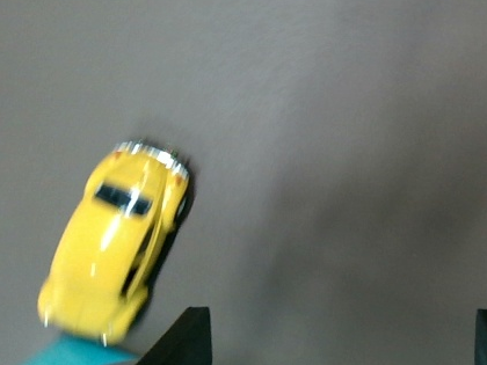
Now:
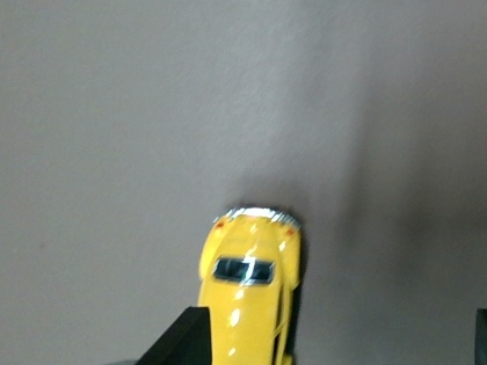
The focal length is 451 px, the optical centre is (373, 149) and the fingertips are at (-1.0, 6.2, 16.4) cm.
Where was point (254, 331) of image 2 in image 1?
[116, 258]
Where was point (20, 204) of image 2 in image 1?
out of view
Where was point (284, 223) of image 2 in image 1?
[177, 170]
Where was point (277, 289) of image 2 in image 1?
[148, 226]
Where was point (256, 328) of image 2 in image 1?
[119, 255]
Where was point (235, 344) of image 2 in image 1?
[95, 264]
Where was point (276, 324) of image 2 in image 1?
[137, 255]
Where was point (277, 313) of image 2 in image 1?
[141, 246]
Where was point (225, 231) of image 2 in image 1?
[120, 160]
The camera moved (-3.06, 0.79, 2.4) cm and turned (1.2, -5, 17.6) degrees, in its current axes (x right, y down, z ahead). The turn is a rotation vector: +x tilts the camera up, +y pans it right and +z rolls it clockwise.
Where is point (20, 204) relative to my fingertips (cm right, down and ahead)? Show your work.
Same point in image 1: out of view, so can't triangulate
Depth by eye ≈ 21.8 cm
Right of the camera ≈ -17.3 cm
Down from the camera ≈ 2.7 cm
Offset = (right, down, depth) - fingertips = (-17.3, 2.7, 21.8) - (-1.0, 6.2, 16.4) = (-16.3, -3.5, 5.4) cm
If I closed now, would that point be between the fingertips? no
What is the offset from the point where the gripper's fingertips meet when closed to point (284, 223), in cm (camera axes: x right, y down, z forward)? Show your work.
Same point in image 1: (177, 170)
Lens distortion: small
Without the rotation = (177, 170) rotated by (-1.2, 5, -17.6) degrees = (237, 229)
Shift in x = 237 - 284 = -47 px
Pixels from centre = 237 - 373 = -136 px
Depth = (focal length * move right - pixels from centre * move ahead) / shift = (451 * (-3.06) - (-136) * 2.4) / (-47) = (-1380.06 - (-326.4)) / (-47) = -1053.66 / (-47) = 22.4 cm
Right of the camera = (x - centre x) * depth / focal length = (284 - 373) * 22.4 / 451 = -4.4 cm
Down from the camera = (y - centre y) * depth / focal length = (223 - 149) * 22.4 / 451 = 3.7 cm
Offset = (right, down, depth) - fingertips = (-4.4, 3.7, 22.4) - (-1.0, 6.2, 16.4) = (-3.4, -2.5, 6.0) cm
If I closed now, would that point be between the fingertips? no
